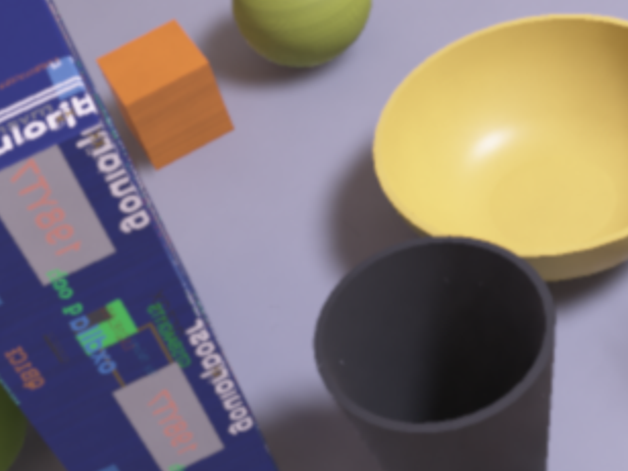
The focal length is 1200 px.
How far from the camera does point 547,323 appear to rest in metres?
0.37

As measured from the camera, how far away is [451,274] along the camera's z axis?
0.41 meters

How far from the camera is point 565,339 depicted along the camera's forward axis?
47.3cm

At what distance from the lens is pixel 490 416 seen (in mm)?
352

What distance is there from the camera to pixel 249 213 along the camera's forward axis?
560mm

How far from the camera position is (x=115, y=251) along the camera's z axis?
12.11 inches

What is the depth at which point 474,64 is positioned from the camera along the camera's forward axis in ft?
1.75

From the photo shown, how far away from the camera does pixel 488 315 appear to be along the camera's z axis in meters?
0.42
